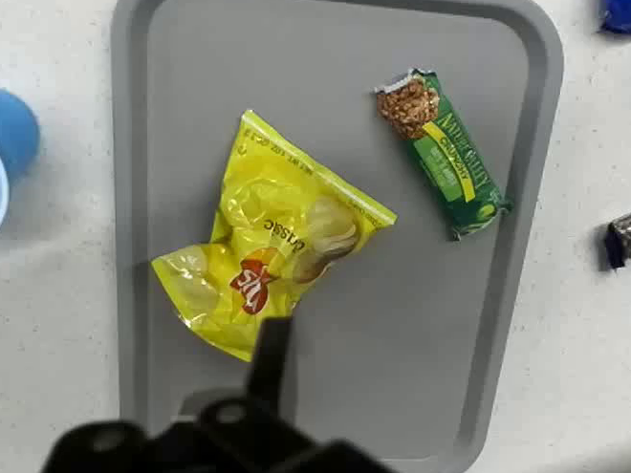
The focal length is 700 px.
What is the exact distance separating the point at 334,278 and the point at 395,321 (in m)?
0.063

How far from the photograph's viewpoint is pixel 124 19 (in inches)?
17.97

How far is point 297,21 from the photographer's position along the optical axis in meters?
0.477

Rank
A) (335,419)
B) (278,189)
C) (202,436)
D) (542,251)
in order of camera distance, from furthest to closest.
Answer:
(335,419) > (542,251) > (278,189) > (202,436)

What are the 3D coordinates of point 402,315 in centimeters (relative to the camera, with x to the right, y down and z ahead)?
(7.0, 6.4, 55.8)

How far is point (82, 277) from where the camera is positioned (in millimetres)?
536

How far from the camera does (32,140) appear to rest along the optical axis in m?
0.482

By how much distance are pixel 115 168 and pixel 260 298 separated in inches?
5.30

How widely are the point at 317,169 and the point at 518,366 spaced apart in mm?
250

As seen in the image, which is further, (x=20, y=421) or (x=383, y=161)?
(x=20, y=421)

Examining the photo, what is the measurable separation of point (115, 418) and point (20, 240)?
16.5 cm

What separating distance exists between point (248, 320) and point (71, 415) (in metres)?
0.204

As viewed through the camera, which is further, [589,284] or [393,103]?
[589,284]

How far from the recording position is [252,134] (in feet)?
1.593

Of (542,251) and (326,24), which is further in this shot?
(542,251)

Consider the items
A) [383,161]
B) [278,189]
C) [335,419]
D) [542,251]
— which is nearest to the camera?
[278,189]

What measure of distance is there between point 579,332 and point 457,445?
145mm

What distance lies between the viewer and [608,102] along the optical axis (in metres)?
0.508

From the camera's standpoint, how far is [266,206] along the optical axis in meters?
0.474

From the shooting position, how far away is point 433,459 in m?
0.608

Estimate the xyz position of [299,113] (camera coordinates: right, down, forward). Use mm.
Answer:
(-11, -87, 498)

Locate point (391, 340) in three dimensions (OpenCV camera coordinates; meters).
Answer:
(0.062, 0.085, 0.565)

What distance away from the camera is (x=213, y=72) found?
486 mm
